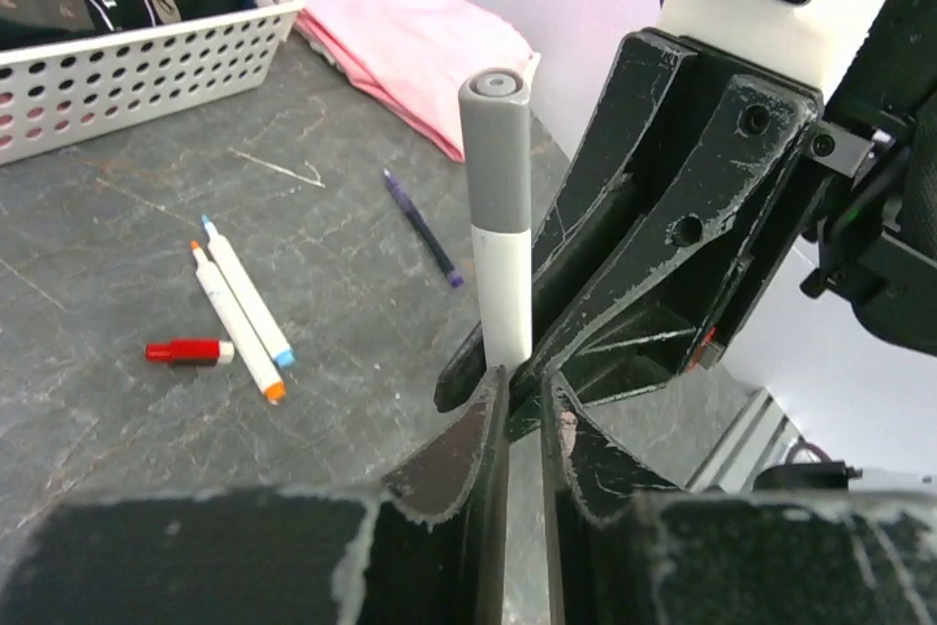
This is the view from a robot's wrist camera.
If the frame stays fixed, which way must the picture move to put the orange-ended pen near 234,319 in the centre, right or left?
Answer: Right
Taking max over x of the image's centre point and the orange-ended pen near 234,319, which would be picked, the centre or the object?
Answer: The centre
